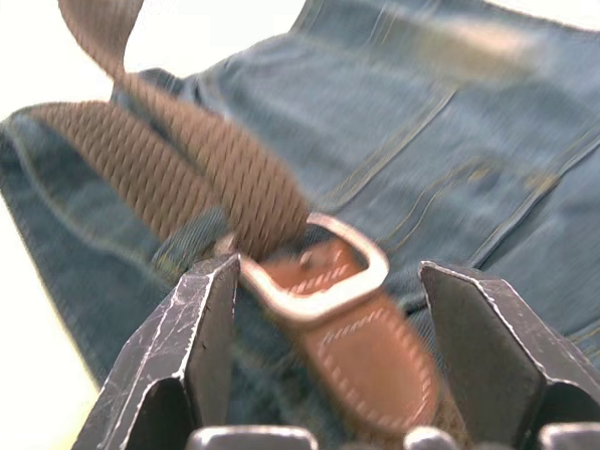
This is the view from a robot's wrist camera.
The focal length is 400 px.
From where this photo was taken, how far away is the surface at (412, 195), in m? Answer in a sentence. The estimated depth of the surface at (412, 195) from the camera is 0.179 m.
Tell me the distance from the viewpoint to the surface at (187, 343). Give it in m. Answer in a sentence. The surface at (187, 343) is at a depth of 0.065 m.
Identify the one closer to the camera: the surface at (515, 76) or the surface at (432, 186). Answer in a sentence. Comparing the surface at (515, 76) and the surface at (432, 186), the smaller distance from the camera belongs to the surface at (432, 186).
